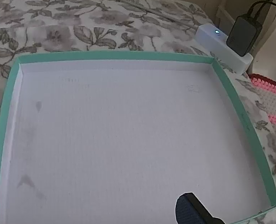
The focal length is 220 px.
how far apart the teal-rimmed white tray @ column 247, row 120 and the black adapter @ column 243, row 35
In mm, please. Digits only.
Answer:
153
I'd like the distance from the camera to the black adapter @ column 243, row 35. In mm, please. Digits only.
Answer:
324
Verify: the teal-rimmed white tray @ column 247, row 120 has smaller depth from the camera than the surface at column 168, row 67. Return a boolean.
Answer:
true
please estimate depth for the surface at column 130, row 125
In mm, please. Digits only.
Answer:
246
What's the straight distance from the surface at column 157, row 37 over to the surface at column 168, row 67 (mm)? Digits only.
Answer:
88
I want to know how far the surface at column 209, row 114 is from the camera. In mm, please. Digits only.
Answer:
282
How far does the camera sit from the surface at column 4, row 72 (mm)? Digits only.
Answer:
265
